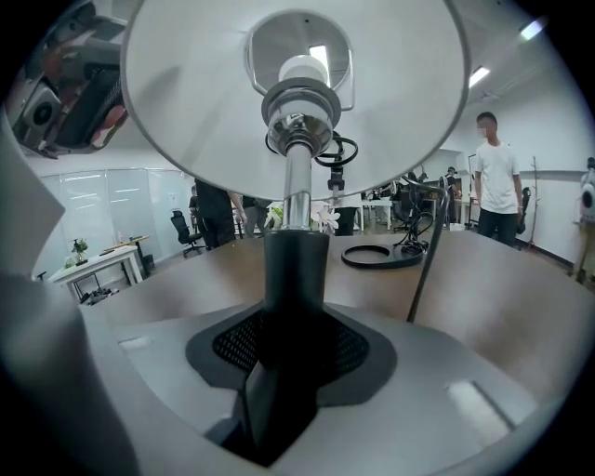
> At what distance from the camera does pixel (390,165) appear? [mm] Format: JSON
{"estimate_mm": 125}
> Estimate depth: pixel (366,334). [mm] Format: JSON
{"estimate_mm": 56}
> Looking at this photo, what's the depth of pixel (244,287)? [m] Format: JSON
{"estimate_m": 0.277}
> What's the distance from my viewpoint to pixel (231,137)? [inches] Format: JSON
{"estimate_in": 4.9}
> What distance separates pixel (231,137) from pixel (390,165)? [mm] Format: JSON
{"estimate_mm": 173}
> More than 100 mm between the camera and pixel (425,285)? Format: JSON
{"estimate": true}
